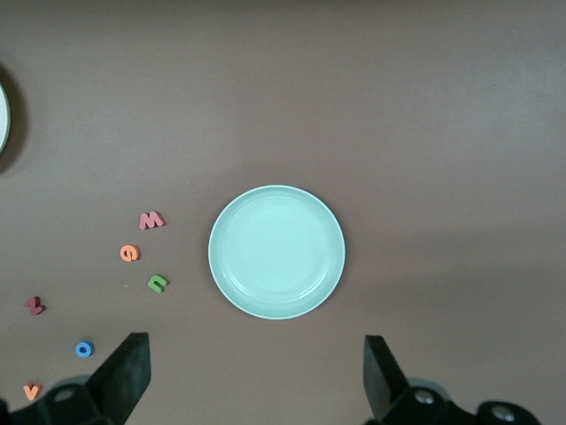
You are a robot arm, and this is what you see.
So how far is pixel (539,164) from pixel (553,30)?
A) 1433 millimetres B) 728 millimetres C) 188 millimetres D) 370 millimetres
C

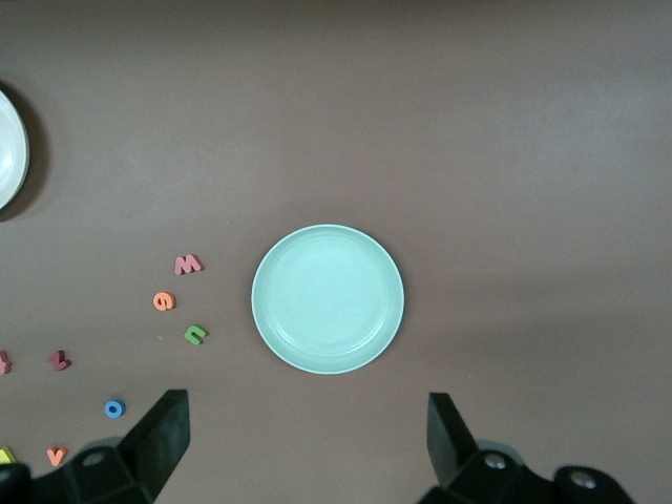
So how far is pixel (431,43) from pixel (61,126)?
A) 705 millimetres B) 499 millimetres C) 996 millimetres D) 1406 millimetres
B

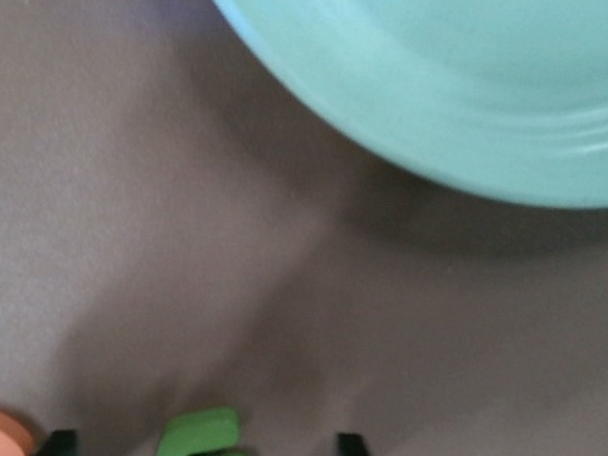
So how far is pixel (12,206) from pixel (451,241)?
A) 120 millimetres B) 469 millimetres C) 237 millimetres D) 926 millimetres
A

